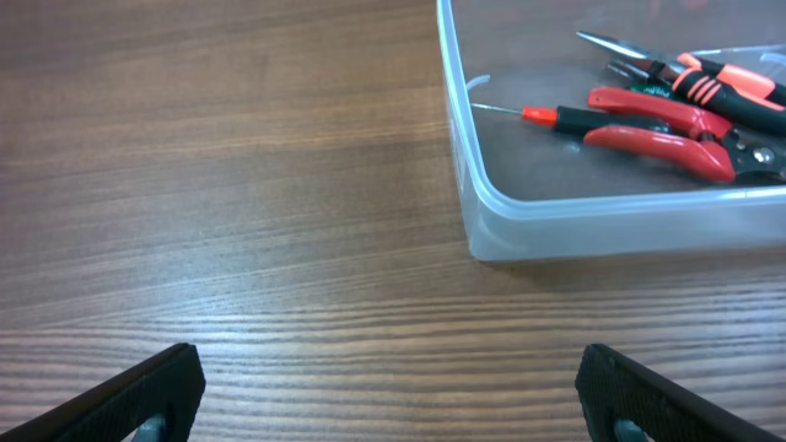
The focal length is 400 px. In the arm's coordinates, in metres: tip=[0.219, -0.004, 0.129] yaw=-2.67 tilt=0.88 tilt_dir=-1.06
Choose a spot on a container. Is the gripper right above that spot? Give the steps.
Container: at (569, 206)
Where the gripper would land: (405, 386)
Gap right in the image ~ 0.072 m
Gap up in the image ~ 0.067 m
Image right, in the arm's axes = (cos(yaw), sin(yaw)) = (cos(-2.67), sin(-2.67)) = (-0.891, -0.454)
Image up, in the arm's axes = (-sin(yaw), cos(yaw)) = (0.454, -0.891)
Move = gap right * image right + gap up * image up = 0.072 * (-0.891, -0.454) + 0.067 * (0.454, -0.891) = (-0.034, -0.092) m
Target = tip + move = (0.219, -0.004) + (-0.034, -0.092) = (0.185, -0.096) m
Distance to move = sqrt((-0.034)**2 + (-0.092)**2) = 0.098 m
Lined up (within 0.02 m)? 0.098 >= 0.02, so no
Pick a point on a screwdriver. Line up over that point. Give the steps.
Screwdriver: at (569, 120)
Where the gripper would land: (405, 386)
Gap right in the image ~ 0.115 m
Gap up in the image ~ 0.168 m
Image right, in the arm's axes = (cos(yaw), sin(yaw)) = (cos(-2.67), sin(-2.67)) = (-0.891, -0.454)
Image up, in the arm's axes = (-sin(yaw), cos(yaw)) = (0.454, -0.891)
Move = gap right * image right + gap up * image up = 0.115 * (-0.891, -0.454) + 0.168 * (0.454, -0.891) = (-0.026, -0.202) m
Target = tip + move = (0.219, -0.004) + (-0.026, -0.202) = (0.193, -0.206) m
Distance to move = sqrt((-0.026)**2 + (-0.202)**2) = 0.204 m
Lined up before the move (within 0.02 m)? 0.204 >= 0.02, so no
